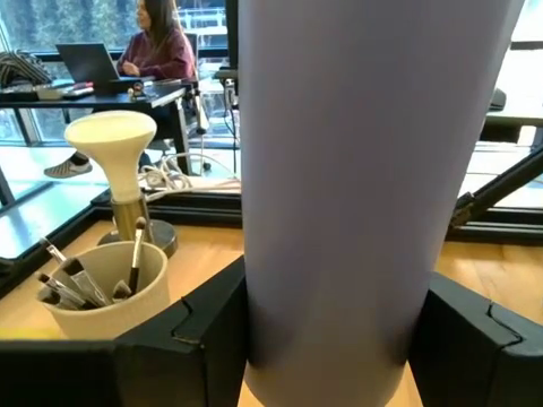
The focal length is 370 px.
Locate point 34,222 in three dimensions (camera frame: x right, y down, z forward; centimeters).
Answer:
(-150.3, 11.9, 237.9)

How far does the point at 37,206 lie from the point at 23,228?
1.032 ft

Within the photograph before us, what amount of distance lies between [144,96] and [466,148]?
73.08 inches

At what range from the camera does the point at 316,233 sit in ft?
0.208

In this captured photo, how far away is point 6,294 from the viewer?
0.418 metres

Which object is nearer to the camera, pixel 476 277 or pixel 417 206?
pixel 417 206

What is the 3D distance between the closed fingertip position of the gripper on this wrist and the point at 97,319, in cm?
18.4

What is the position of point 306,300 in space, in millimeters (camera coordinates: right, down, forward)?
(7, 19, 70)

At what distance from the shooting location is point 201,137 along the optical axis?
243.6 centimetres

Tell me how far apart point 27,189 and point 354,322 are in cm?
327.0

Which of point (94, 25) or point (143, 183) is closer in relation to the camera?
point (143, 183)

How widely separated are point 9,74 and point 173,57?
94.6cm

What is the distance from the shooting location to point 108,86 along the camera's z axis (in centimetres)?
188.5

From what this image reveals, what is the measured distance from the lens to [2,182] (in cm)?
249.5

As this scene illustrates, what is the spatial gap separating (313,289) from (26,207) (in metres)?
3.014

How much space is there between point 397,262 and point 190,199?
530mm

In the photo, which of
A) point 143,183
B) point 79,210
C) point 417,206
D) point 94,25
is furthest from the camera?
point 94,25

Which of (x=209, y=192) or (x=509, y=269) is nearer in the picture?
(x=509, y=269)

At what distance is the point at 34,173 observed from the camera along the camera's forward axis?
10.064 ft

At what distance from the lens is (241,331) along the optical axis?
8.3cm

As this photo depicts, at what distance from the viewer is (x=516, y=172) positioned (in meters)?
0.413

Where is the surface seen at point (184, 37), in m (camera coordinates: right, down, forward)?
(-0.498, -0.959, 2.143)

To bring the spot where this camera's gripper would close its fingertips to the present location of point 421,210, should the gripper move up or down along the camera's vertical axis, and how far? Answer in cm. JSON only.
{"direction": "up", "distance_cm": 1.9}

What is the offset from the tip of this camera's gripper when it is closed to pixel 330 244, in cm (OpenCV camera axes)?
(-0.5, -1.3, -4.5)

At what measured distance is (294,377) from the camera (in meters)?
0.081

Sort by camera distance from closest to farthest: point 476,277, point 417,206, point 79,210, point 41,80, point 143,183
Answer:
point 417,206 < point 476,277 < point 79,210 < point 143,183 < point 41,80

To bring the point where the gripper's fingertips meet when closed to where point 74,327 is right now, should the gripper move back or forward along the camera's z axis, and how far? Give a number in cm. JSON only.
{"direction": "forward", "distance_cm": 12.9}
